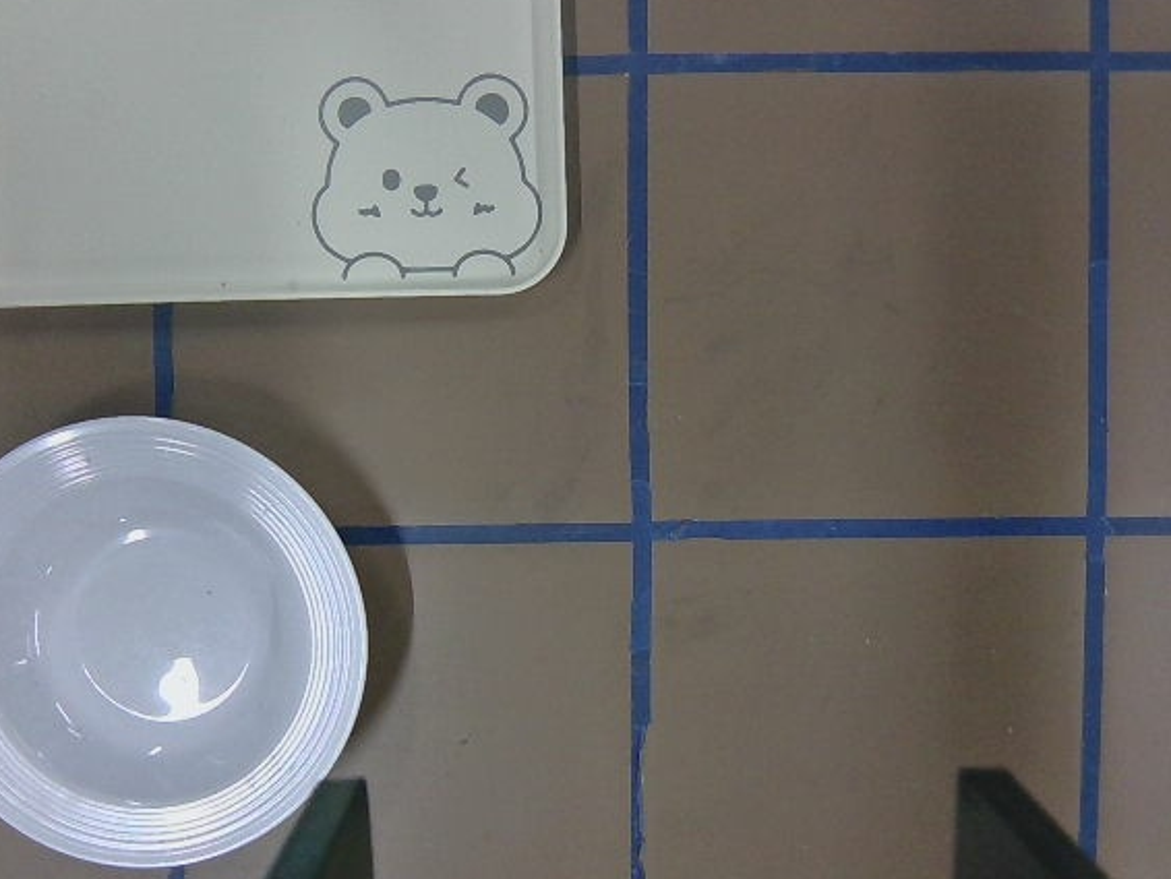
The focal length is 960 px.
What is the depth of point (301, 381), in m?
0.495
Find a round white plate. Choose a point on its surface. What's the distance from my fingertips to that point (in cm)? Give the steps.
Where the fingertips would meet: pixel (656, 795), depth ≈ 16.0 cm
Round white plate: pixel (141, 613), depth ≈ 49.3 cm
Ahead = object depth − fingertip depth = 49.3 − 16.0 = 33.3 cm
Right of the fingertips ≈ -23.9 cm
Down from the fingertips ≈ 2.7 cm
Distance = √(ahead² + right² + down²) = √(33.3² + (-23.9)² + 2.7²) = 41.1 cm
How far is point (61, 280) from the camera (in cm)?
48.9
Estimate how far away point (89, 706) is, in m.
0.492
